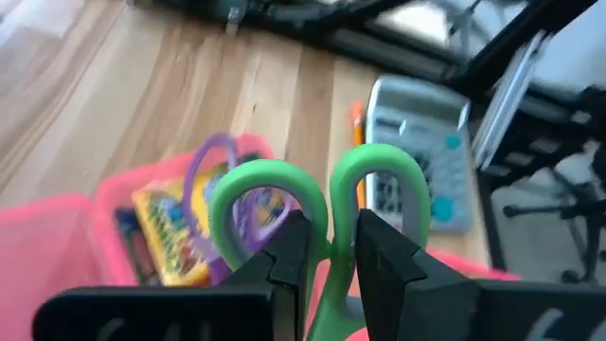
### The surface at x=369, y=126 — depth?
0.309 meters

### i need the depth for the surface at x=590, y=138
0.460 meters

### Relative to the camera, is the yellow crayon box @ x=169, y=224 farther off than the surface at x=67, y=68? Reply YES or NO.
NO

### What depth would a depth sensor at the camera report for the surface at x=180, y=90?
0.291 meters

